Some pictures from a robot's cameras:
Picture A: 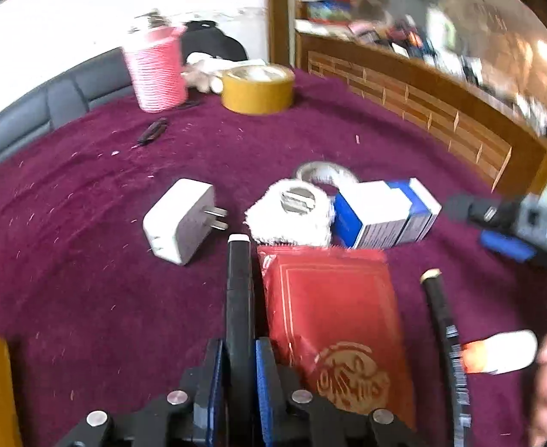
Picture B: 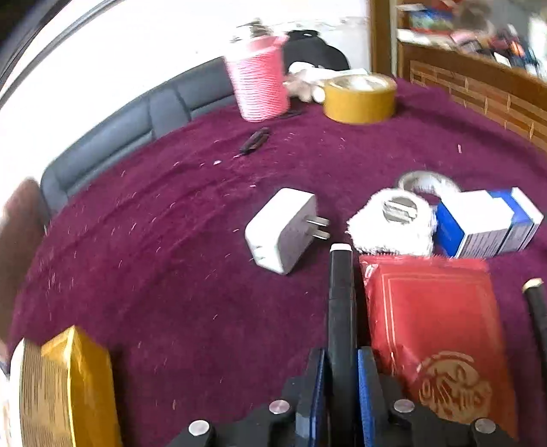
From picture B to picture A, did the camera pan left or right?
right
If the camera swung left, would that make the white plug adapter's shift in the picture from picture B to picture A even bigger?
no
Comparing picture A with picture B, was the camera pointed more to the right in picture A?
yes
